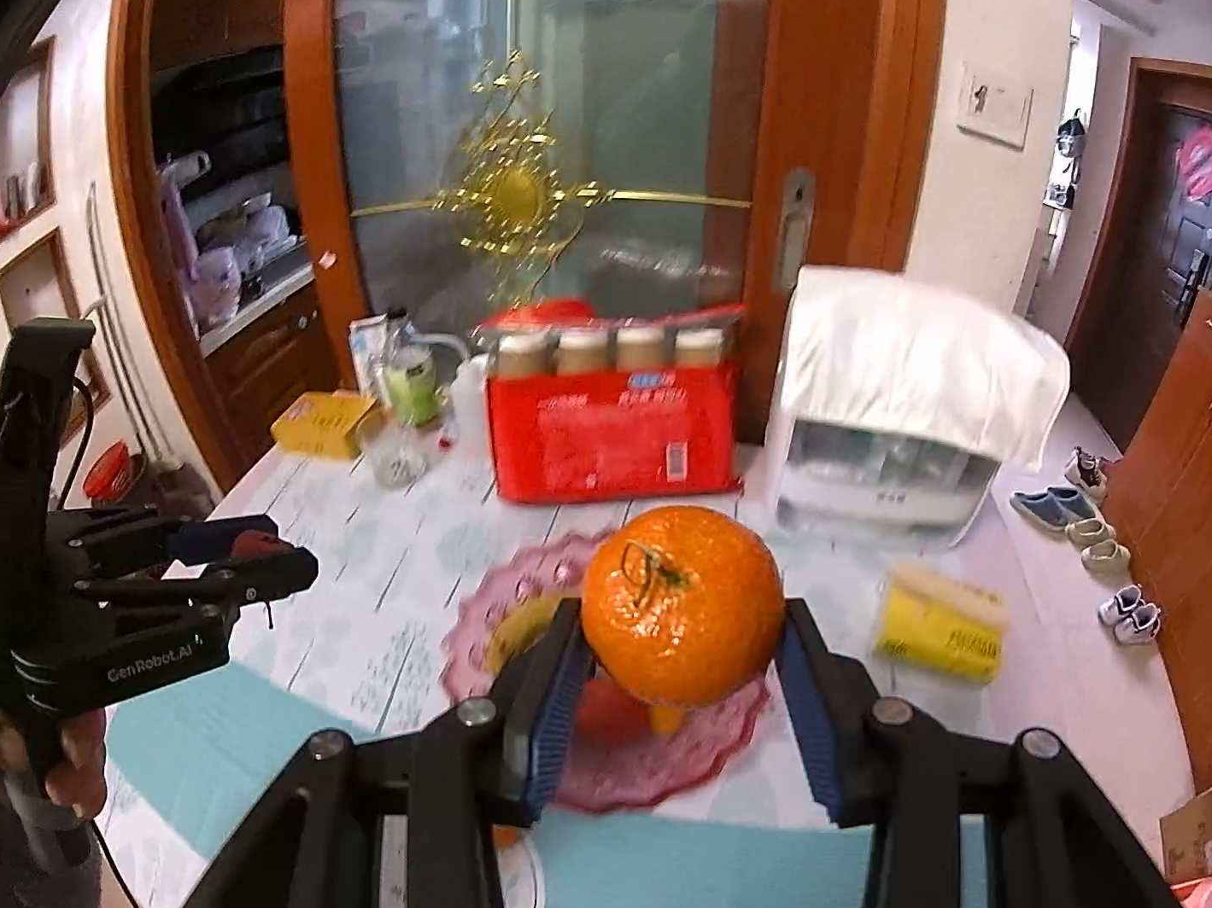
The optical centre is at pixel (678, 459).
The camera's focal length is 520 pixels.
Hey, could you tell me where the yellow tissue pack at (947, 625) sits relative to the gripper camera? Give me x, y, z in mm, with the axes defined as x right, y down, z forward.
[257, 146, 444]
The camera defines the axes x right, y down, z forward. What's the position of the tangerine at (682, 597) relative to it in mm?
[0, 25, 103]
